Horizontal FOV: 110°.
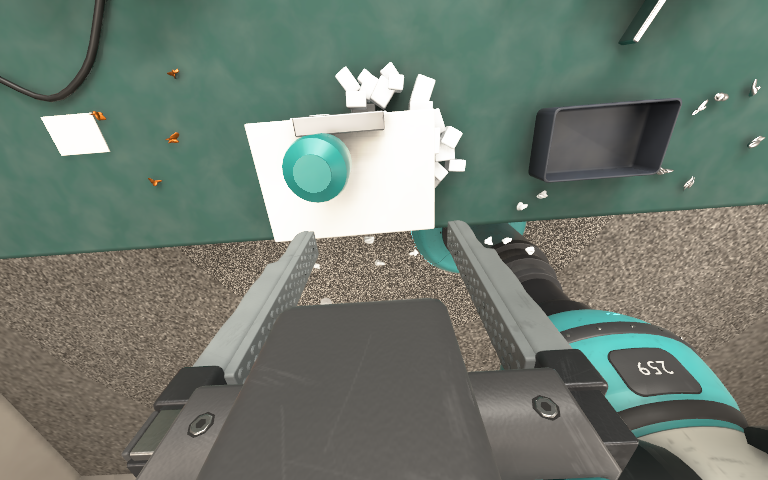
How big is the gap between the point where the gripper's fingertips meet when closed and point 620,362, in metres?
0.294

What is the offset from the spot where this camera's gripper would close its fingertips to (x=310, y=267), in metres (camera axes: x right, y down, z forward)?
(-0.040, 0.017, -0.015)

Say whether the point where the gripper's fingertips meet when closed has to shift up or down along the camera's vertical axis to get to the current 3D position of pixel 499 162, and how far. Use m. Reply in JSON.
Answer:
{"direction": "up", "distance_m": 0.111}

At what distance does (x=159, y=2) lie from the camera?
1.034 feet

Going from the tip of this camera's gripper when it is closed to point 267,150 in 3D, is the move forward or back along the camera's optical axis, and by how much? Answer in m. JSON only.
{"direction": "forward", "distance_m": 0.154}

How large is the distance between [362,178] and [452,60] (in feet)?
0.609

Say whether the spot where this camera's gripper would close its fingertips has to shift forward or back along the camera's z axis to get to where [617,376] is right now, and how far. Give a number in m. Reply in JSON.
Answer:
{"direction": "forward", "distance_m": 0.101}

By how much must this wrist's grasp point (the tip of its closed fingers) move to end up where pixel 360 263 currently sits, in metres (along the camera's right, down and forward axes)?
(-0.112, 0.115, 1.148)

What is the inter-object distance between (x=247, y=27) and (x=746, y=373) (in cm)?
289.8

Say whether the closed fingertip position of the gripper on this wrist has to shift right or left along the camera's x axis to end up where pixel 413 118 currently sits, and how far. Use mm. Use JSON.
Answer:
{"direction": "right", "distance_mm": 36}

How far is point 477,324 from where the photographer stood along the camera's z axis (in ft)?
4.843

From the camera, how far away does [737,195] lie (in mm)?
414

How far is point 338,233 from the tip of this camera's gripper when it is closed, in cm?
21.0

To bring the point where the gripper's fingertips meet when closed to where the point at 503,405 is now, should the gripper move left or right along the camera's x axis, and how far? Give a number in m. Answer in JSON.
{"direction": "right", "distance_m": 0.025}

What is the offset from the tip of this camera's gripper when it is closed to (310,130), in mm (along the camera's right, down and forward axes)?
(-79, -119, 130)

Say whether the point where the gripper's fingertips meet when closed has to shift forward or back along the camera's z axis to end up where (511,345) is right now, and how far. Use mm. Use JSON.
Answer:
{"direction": "back", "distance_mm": 87}

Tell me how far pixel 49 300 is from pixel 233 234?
179.2 centimetres

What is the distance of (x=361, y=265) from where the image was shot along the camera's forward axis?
4.334ft

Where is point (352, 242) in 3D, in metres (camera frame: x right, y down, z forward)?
(-0.147, 0.012, 1.270)

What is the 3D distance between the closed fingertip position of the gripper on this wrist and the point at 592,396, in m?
0.122
